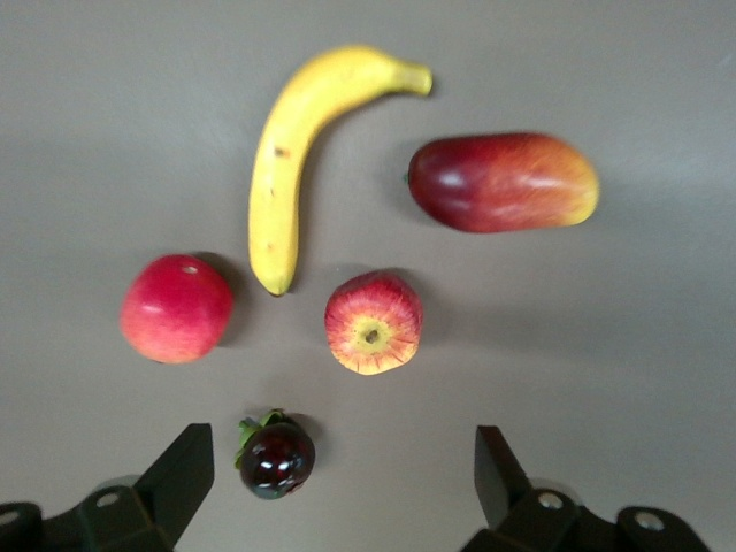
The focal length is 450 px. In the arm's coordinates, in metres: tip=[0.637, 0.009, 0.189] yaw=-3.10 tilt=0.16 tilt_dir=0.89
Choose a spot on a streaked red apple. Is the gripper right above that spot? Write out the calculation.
Streaked red apple: at (374, 313)
Where the gripper would land: (376, 334)
Offset right in the picture ≈ -0.001 m
Offset up in the picture ≈ 0.014 m
Picture right, in the arm's axes = (cos(yaw), sin(yaw)) = (cos(-3.10), sin(-3.10)) = (-0.999, -0.042)
Picture up, in the arm's axes = (-sin(yaw), cos(yaw)) = (0.042, -0.999)
Move = offset right * picture right + offset up * picture up = -0.001 * (-0.999, -0.042) + 0.014 * (0.042, -0.999) = (0.002, -0.014) m
Target = tip + move = (0.637, 0.009) + (0.002, -0.014) = (0.639, -0.005) m
Distance to move = sqrt(0.002^2 + (-0.014)^2) = 0.014 m
Lined up (within 0.02 m)? 0.014 < 0.02, so yes
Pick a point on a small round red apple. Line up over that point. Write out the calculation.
Small round red apple: at (177, 304)
Where the gripper would land: (376, 334)
Offset right in the picture ≈ -0.136 m
Offset up in the picture ≈ 0.020 m
Picture right, in the arm's axes = (cos(yaw), sin(yaw)) = (cos(-3.10), sin(-3.10)) = (-0.999, -0.042)
Picture up, in the arm's axes = (-sin(yaw), cos(yaw)) = (0.042, -0.999)
Move = offset right * picture right + offset up * picture up = -0.136 * (-0.999, -0.042) + 0.020 * (0.042, -0.999) = (0.137, -0.014) m
Target = tip + move = (0.637, 0.009) + (0.137, -0.014) = (0.774, -0.005) m
Distance to move = sqrt(0.137^2 + (-0.014)^2) = 0.138 m
Already lined up (within 0.02 m)? 0.138 >= 0.02, so no
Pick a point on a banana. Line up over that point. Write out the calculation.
Banana: at (346, 77)
Where the gripper would land: (376, 334)
Offset right in the picture ≈ -0.019 m
Offset up in the picture ≈ 0.164 m
Picture right, in the arm's axes = (cos(yaw), sin(yaw)) = (cos(-3.10), sin(-3.10)) = (-0.999, -0.042)
Picture up, in the arm's axes = (-sin(yaw), cos(yaw)) = (0.042, -0.999)
Move = offset right * picture right + offset up * picture up = -0.019 * (-0.999, -0.042) + 0.164 * (0.042, -0.999) = (0.026, -0.163) m
Target = tip + move = (0.637, 0.009) + (0.026, -0.163) = (0.663, -0.154) m
Distance to move = sqrt(0.026^2 + (-0.163)^2) = 0.165 m
Already lined up (within 0.02 m)? 0.165 >= 0.02, so no
